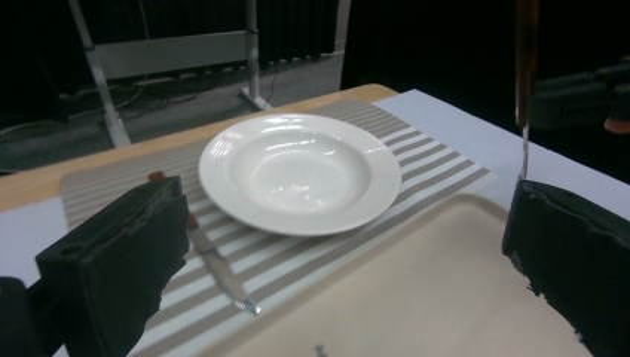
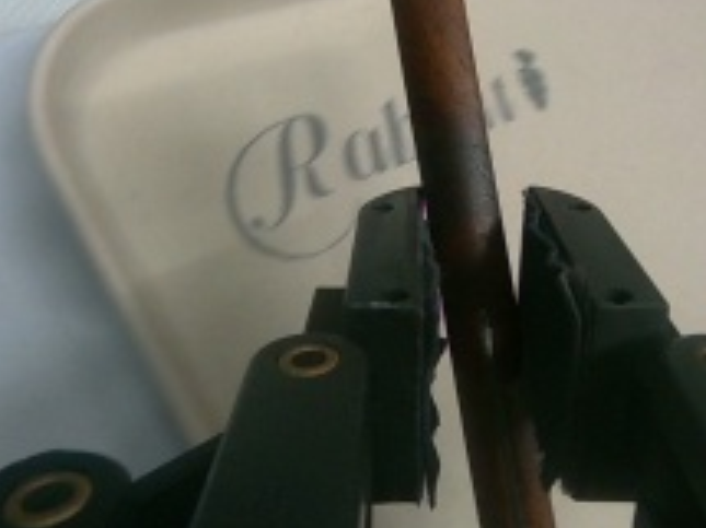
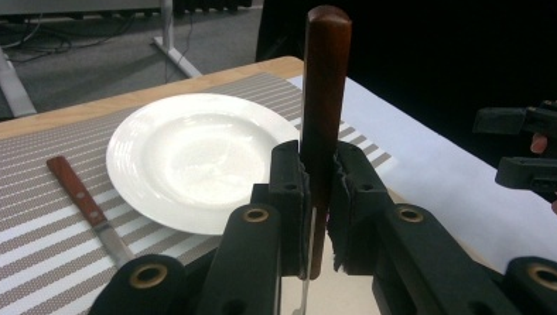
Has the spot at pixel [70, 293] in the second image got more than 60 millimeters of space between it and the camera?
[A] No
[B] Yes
B
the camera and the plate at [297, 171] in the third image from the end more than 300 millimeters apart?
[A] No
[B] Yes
B
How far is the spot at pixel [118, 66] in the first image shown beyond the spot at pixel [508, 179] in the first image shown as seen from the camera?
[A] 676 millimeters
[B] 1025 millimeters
B
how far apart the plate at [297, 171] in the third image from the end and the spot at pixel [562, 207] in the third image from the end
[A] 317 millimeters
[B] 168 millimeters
A
